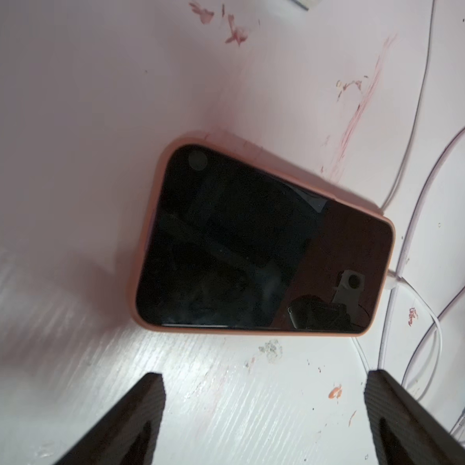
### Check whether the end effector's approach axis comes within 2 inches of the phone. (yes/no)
Yes

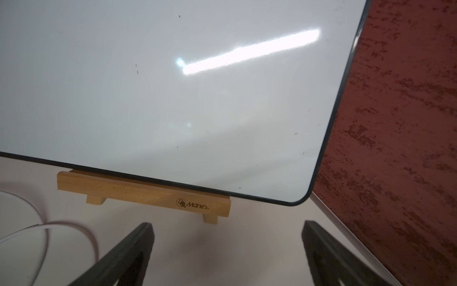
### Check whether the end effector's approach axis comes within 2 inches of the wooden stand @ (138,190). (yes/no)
No

